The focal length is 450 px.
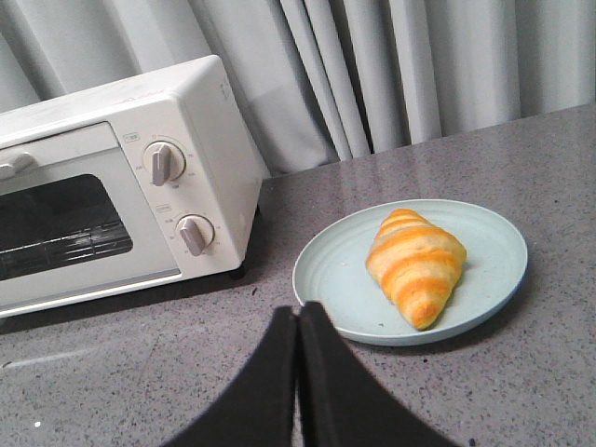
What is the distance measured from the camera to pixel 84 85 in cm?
67.1

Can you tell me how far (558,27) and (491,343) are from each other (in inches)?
19.11

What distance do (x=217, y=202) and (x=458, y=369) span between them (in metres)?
0.241

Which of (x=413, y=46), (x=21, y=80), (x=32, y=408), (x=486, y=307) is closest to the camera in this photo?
(x=486, y=307)

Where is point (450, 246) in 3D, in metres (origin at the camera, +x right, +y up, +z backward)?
(0.120, -0.026, -0.370)

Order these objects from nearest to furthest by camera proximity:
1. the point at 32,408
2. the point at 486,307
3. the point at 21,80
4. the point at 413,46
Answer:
the point at 486,307 < the point at 32,408 < the point at 413,46 < the point at 21,80

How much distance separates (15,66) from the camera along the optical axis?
681 mm

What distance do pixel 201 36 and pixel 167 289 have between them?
0.363 meters

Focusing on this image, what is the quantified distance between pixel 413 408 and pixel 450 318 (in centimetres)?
8.1

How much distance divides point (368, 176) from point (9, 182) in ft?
1.349

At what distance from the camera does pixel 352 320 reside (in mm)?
374

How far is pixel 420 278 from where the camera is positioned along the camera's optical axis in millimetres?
351

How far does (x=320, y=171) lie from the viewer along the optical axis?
0.681 metres

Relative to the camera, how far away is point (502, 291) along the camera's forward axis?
350 mm

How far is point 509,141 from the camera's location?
1.960 feet

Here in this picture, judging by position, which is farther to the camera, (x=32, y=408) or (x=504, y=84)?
(x=504, y=84)

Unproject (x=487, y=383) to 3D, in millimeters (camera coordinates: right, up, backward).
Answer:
(119, -109, -296)

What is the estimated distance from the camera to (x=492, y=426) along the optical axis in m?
0.269

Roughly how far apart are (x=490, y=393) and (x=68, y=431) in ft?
1.024

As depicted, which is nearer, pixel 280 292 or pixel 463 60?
pixel 280 292

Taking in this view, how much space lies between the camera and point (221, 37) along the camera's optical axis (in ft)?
2.147

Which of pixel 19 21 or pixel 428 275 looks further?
pixel 19 21

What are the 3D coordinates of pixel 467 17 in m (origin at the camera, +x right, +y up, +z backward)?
(0.220, 0.260, -0.609)
